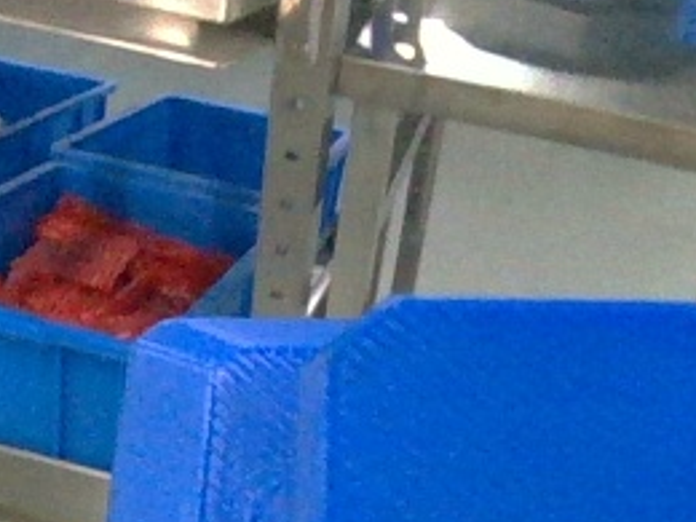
### How far is the spot at x=121, y=261 located from the spot at x=46, y=231 (feet)? Digits only.
0.4

### Determine whether the spot at x=132, y=282 is located at a distance greater than 6 feet from the camera. Yes or no?
No

### For the spot at x=84, y=151 and the spot at x=121, y=261, which is farther from the camera?
spot at x=84, y=151

### Which is the more faraway one, the spot at x=250, y=274 or the spot at x=46, y=231?
spot at x=46, y=231

### Taking depth into account, what's the distance between the spot at x=22, y=153 and the spot at x=207, y=188 (feet)? Digits only.
1.1

### Give me the range from the camera to the spot at x=207, y=188. Give it in feet. Digits only.
4.8

### If I'm looking through this camera, how far away is the spot at x=22, y=153 (feet)? Digits only.
5.3

